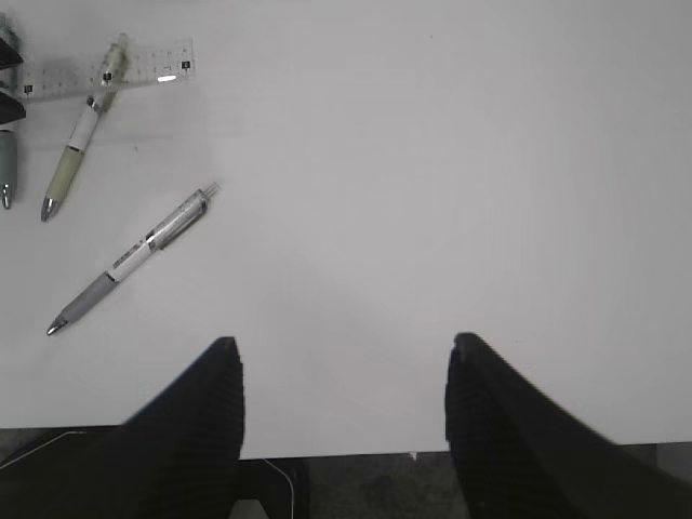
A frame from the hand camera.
measured depth of the ruler at (109, 67) ... 397 mm
pixel (587, 120) camera distance ... 415 mm
distance the ruler at (109, 67) to pixel (406, 471) ... 962 mm
pixel (443, 479) or pixel (66, 214) in front ... pixel (66, 214)
